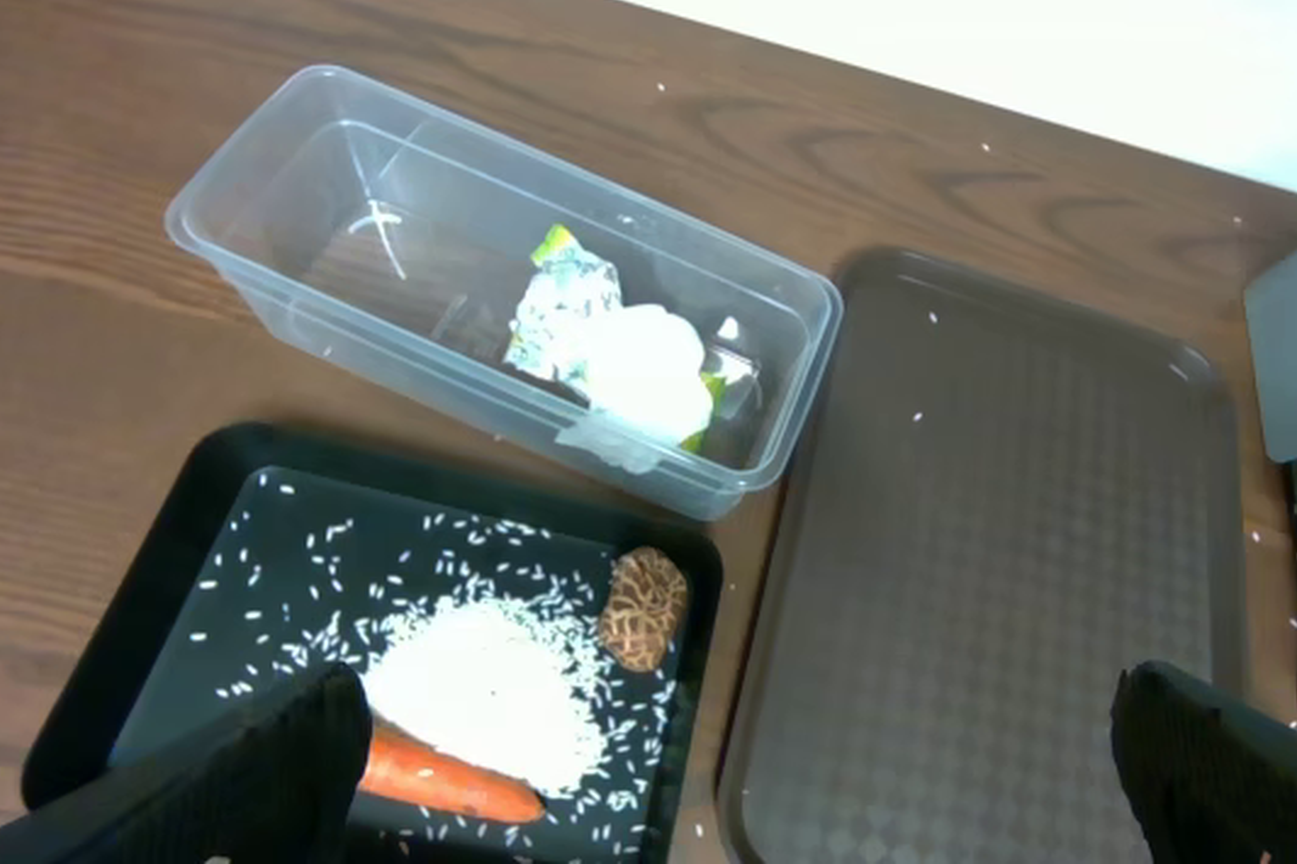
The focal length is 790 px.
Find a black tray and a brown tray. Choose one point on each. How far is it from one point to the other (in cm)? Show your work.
Black tray: at (142, 694), depth ≈ 37.1 cm
Brown tray: at (1008, 558), depth ≈ 48.9 cm
Gap in the image plane ≈ 45.2 cm
Depth gap = 48.9 - 37.1 = 11.8 cm
Straight-line distance = √(gap in the image plane² + depth gap²) = √(45.2² + 11.8²) = 46.7 cm
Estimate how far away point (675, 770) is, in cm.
40.0
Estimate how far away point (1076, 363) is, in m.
0.559
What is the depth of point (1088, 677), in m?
0.467
